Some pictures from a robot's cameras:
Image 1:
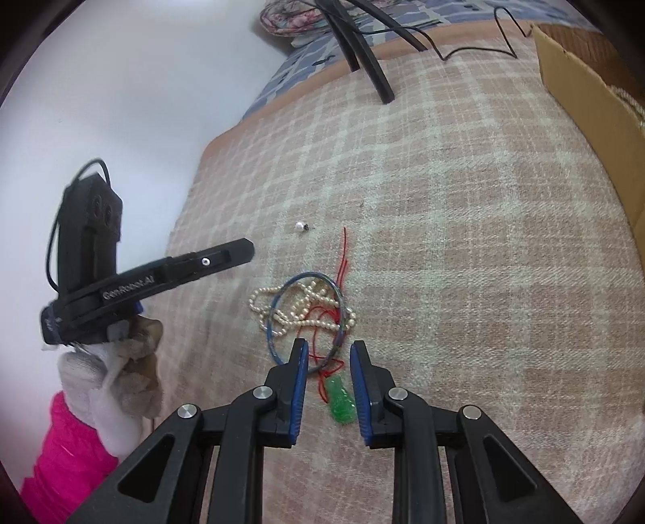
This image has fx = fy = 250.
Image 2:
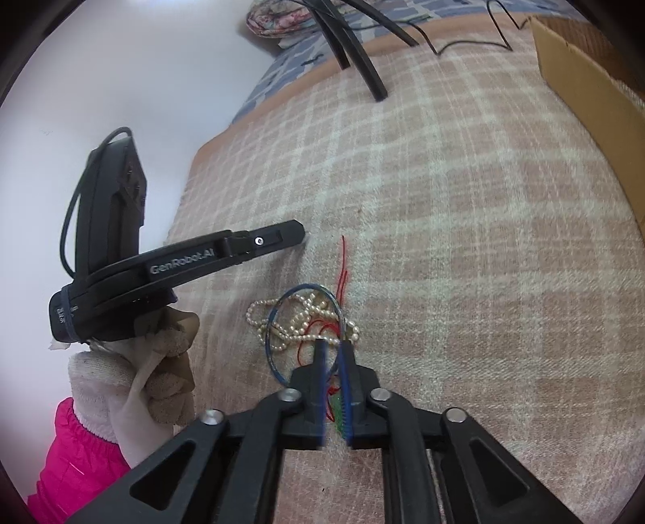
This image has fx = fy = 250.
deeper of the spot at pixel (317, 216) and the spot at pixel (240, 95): spot at pixel (240, 95)
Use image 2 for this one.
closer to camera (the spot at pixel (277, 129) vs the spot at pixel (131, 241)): spot at pixel (131, 241)
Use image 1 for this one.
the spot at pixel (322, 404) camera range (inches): 5.4
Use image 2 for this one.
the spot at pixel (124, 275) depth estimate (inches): 3.2
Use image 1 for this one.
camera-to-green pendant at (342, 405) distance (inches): 5.1
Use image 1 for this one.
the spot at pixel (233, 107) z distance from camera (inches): 22.8
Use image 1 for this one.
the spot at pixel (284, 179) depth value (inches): 9.9
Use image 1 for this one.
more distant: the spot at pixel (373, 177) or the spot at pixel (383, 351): spot at pixel (373, 177)
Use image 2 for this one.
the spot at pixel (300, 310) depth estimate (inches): 6.6
